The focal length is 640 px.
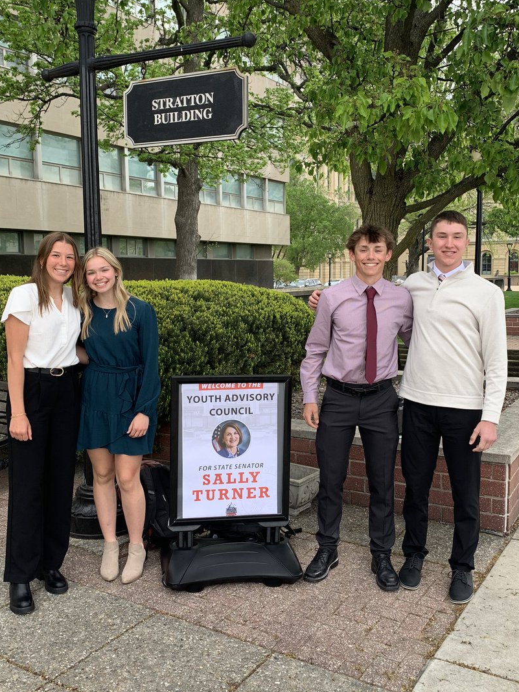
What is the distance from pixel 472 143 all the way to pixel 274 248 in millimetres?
51444

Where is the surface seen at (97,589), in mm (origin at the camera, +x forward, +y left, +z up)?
(3743, 956, -1438)

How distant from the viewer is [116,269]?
148 inches

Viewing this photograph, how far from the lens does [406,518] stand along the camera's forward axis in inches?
156

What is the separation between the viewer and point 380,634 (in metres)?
3.26

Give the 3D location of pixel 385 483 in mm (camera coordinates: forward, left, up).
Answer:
(3892, -765, -837)

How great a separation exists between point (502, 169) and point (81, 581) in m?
5.40

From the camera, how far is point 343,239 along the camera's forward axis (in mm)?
55169

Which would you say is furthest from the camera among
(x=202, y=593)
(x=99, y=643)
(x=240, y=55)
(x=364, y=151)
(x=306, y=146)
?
(x=306, y=146)

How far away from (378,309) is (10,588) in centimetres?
266

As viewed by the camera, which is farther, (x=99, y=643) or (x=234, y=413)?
(x=234, y=413)

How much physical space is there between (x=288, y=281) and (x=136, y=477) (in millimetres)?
54404

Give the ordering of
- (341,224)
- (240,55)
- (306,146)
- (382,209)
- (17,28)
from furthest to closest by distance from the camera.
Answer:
(341,224) → (306,146) → (17,28) → (240,55) → (382,209)

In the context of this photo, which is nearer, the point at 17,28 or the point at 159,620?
the point at 159,620

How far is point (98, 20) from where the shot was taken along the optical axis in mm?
15091

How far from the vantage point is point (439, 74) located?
9168mm

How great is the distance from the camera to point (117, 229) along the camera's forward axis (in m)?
29.6

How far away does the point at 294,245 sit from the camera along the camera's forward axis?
53485 millimetres

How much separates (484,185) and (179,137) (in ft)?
12.3

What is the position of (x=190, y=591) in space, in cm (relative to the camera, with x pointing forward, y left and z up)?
(372, 41, -144)

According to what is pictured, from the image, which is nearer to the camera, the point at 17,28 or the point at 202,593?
the point at 202,593

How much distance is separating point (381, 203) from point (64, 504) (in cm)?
488

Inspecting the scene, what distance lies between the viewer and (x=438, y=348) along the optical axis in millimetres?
3662
